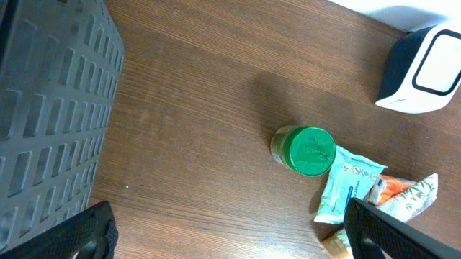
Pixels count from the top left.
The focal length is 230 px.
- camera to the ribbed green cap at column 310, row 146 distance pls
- approx. 304 mm
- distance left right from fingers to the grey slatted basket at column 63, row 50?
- left 115 mm
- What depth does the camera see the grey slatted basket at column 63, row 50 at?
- approx. 160 mm
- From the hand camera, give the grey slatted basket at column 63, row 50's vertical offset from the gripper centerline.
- up 52 mm
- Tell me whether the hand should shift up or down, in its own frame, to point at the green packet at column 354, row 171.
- down
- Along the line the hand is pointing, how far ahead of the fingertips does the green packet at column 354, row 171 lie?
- approx. 237 mm
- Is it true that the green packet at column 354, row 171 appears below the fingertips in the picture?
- no
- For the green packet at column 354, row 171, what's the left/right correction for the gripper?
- right 200 mm
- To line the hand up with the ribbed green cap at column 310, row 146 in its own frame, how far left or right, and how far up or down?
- right 103 mm, down 81 mm
